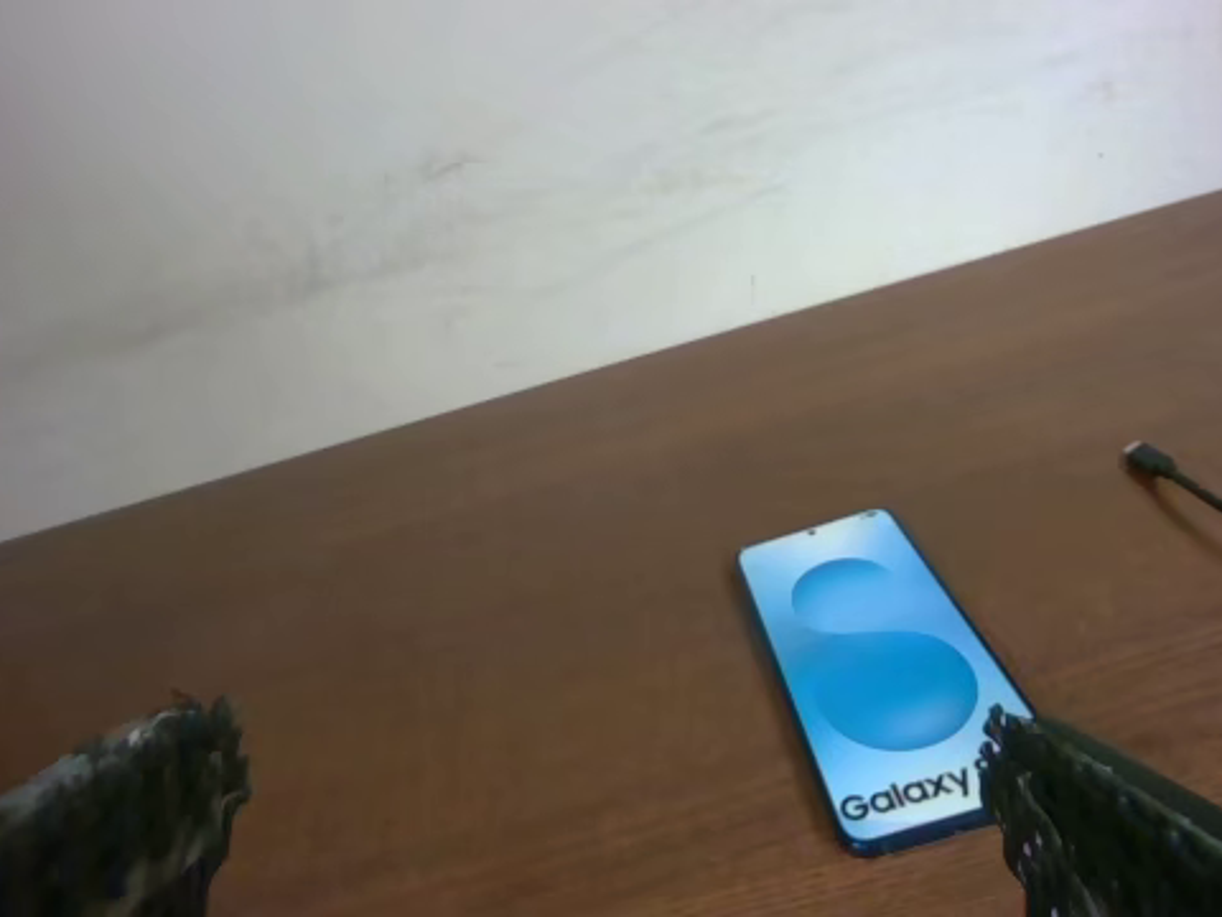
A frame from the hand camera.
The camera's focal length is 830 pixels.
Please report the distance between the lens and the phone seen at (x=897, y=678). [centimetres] Relative to the camera, the phone seen at (x=897, y=678) sits at a depth of 29.9 cm.
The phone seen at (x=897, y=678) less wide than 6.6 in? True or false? true
